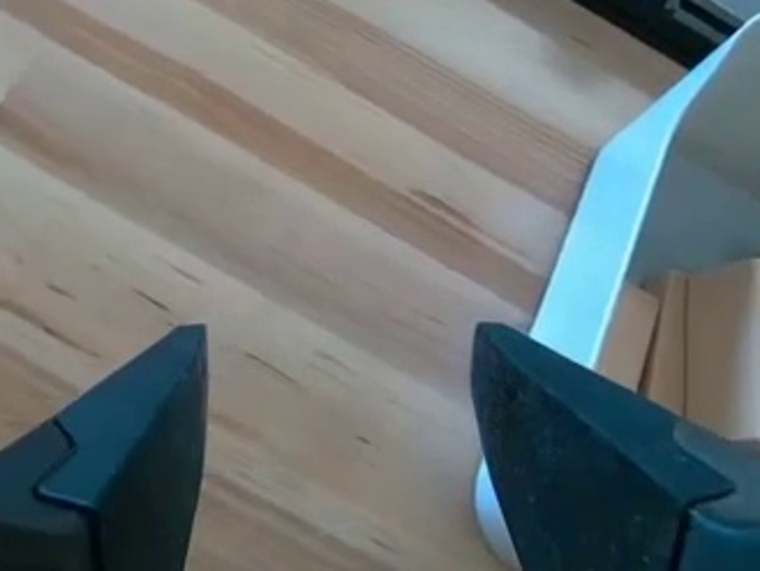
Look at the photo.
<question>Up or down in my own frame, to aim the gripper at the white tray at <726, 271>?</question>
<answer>Down.</answer>
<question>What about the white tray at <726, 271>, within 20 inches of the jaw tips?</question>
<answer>Yes.</answer>
